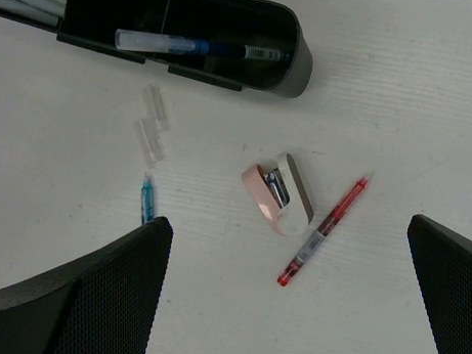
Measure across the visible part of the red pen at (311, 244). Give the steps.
Actual size ≈ 12.0 cm
Edges: (279, 284), (369, 175)
Apparent size = √((369 − 279)² + (284 − 175)²) = 141 px
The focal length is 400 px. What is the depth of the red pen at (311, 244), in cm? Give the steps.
Depth = focal length × actual size ÷ apparent size = 400 × 12.0 ÷ 141 = 34.0 cm
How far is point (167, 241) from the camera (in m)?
0.143
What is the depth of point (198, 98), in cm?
34.8
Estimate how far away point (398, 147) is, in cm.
32.4
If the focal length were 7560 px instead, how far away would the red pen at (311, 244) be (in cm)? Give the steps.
Depth = focal length × actual size ÷ apparent size = 7560 × 12.0 ÷ 141 = 643.4 cm
